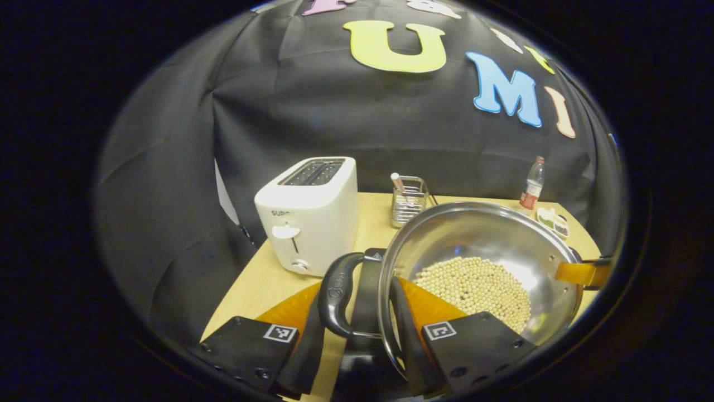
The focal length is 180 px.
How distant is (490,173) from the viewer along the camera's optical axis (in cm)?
50.4

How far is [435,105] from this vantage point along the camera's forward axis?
16.67 inches

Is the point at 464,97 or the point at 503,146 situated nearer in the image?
the point at 464,97

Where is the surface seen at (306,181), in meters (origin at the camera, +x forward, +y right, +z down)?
(0.261, -0.077, -0.040)

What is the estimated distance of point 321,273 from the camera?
10.82 inches

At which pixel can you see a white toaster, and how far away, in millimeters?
[309,215], 209 millimeters

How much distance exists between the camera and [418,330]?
63 mm

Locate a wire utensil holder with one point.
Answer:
(407, 201)

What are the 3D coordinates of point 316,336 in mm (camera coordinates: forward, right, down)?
(67, -21, 78)

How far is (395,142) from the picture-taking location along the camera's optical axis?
0.496 m

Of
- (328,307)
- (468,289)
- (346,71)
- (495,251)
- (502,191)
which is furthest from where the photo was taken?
(502,191)

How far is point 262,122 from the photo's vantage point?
45.7 cm

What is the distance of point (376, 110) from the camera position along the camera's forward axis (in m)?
0.448

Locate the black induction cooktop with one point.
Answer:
(365,279)

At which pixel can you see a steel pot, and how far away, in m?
[474,234], 0.208 m

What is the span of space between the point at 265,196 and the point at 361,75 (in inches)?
18.32

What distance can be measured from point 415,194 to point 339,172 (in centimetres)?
19.8

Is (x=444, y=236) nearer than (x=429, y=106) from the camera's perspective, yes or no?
Yes

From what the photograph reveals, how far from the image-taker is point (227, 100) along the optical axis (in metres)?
0.389

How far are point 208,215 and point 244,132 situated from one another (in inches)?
13.49

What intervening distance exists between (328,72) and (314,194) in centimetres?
45.7
